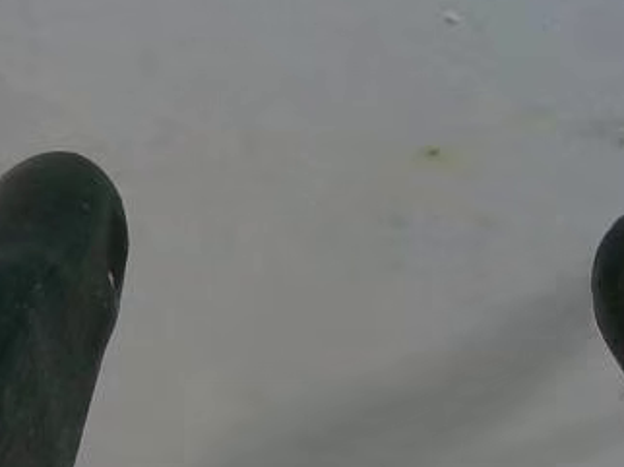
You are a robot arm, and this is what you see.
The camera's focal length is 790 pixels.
Report the depth value at pixel column 342, row 80.
(A) 27.5 cm
(B) 59.9 cm
A
Camera distance of pixel column 351, row 287?
(A) 21.5 cm
(B) 35.6 cm
B
Tell me the distance from the camera to pixel column 435, row 312.
(A) 71.3 cm
(B) 36.1 cm
(C) 18.3 cm
B
What distance separates pixel column 316, row 30 from the camera?
(A) 26.1 cm
(B) 5.9 cm
(C) 12.4 cm
A
Camera distance of pixel column 369, row 57?
(A) 26.6 cm
(B) 54.8 cm
A
How far are pixel column 580, row 78 and pixel column 351, row 287 from each other?
(A) 27.8 cm
(B) 108.2 cm
(C) 54.9 cm
(D) 14.1 cm
D
